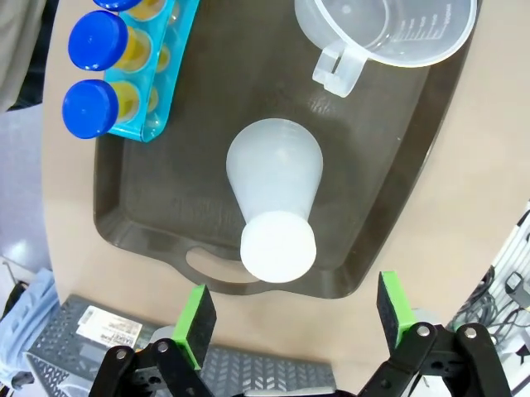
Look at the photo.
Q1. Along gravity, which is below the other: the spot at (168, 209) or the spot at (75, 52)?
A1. It's the spot at (168, 209).

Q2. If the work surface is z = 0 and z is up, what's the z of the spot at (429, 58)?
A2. It's 12 cm up.

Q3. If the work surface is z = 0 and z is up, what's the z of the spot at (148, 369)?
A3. It's 21 cm up.

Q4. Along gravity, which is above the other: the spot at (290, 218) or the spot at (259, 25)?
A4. The spot at (290, 218) is higher.

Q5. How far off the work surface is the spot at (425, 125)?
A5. Its height is 2 cm.

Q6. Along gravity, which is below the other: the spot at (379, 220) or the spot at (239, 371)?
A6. It's the spot at (379, 220).

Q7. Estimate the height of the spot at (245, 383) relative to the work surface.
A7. Its height is 6 cm.

